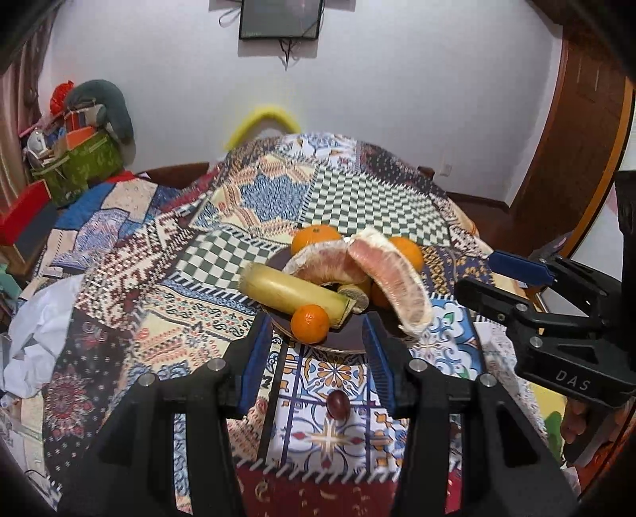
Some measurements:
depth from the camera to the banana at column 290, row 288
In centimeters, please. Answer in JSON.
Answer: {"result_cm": 22.5}
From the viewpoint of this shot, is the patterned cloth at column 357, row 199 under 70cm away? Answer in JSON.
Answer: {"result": true}
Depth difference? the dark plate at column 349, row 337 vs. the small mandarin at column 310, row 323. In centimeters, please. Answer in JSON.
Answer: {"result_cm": 3.3}
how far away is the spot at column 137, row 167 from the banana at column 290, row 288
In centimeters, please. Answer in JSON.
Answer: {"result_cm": 166.5}
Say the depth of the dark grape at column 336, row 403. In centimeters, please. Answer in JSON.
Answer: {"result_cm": 17.6}
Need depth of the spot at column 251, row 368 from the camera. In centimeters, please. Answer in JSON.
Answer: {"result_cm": 7.8}
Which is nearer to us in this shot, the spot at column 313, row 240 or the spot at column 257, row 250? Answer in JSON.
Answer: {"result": "spot at column 313, row 240"}
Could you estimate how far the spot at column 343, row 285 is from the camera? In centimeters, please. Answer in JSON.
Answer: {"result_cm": 24.9}
